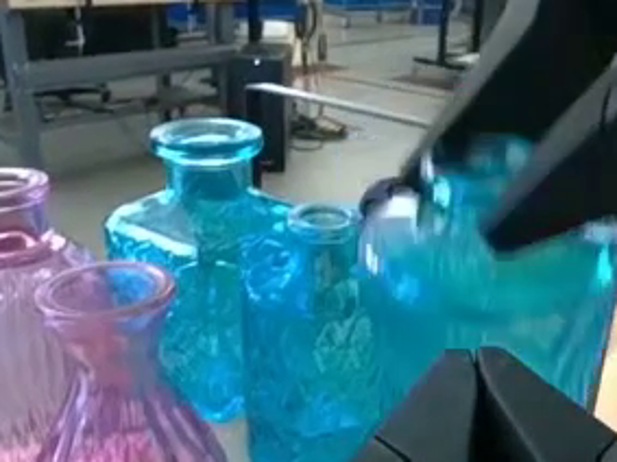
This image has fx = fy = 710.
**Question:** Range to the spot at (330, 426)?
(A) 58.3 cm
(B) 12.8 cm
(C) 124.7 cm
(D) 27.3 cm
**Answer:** D

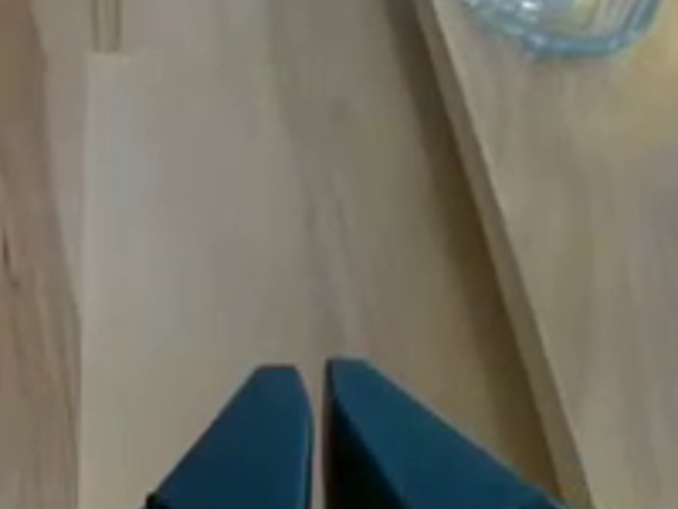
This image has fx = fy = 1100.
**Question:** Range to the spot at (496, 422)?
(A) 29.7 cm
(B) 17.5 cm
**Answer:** A

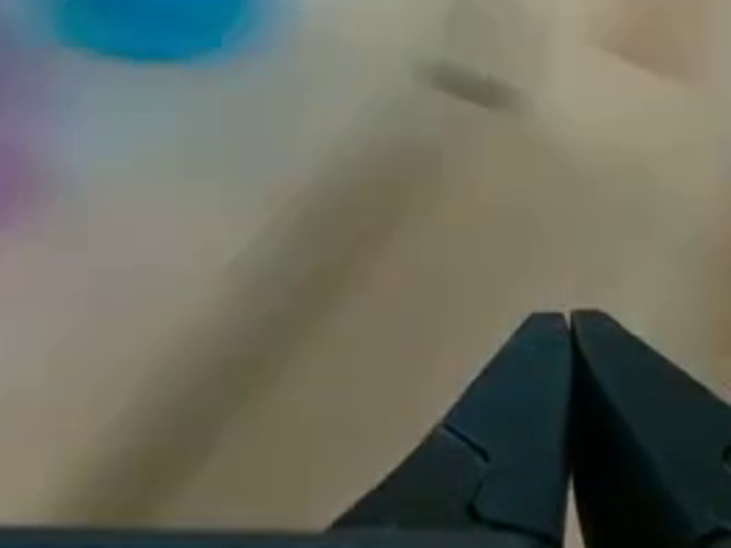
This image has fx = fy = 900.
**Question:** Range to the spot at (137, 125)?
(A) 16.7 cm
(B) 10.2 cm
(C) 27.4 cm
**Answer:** C

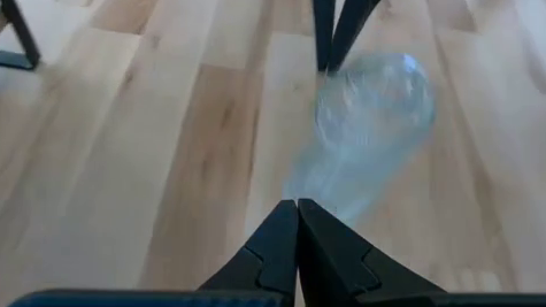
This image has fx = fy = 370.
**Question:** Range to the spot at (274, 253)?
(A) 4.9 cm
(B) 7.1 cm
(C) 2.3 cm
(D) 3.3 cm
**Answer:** B

